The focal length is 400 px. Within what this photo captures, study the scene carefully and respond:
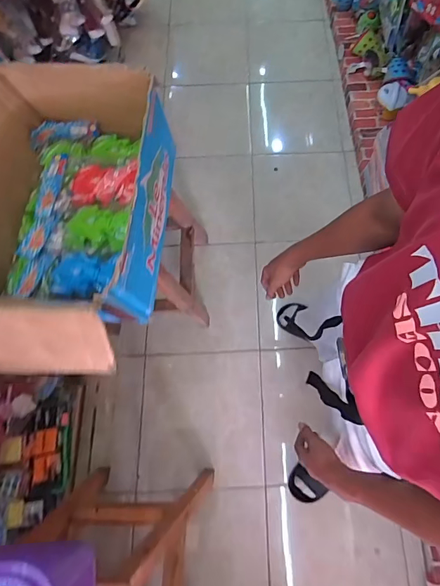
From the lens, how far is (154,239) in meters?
0.761

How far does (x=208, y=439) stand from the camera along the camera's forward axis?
1.411 metres

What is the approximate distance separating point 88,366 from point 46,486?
29.39 inches

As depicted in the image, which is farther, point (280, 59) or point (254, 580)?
point (280, 59)

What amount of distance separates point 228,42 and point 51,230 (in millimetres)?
1357

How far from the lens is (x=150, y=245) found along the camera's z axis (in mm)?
736

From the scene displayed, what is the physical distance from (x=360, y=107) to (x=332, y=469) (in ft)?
4.590

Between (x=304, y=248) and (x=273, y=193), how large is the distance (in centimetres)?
94.1

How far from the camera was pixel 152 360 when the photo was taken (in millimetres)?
1457

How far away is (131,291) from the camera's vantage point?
0.668 metres

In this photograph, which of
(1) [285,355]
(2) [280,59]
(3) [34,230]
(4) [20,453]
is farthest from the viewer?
(2) [280,59]

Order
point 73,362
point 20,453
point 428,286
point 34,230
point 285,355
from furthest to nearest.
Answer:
point 285,355 > point 20,453 > point 34,230 > point 73,362 > point 428,286

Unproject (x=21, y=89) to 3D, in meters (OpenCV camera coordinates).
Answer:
(-0.378, -0.398, 0.735)

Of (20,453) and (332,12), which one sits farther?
(332,12)

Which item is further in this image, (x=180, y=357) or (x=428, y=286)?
(x=180, y=357)

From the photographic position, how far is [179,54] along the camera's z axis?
1.715 m

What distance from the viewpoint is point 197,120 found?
1.690m

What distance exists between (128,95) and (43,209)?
27.5 centimetres

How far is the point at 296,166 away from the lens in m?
1.522

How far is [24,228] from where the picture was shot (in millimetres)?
817

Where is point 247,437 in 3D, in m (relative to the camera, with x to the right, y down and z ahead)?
(0.098, 0.430, 1.408)

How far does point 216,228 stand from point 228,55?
0.847 metres

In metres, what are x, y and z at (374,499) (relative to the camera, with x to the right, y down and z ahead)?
(0.202, 0.249, 0.559)
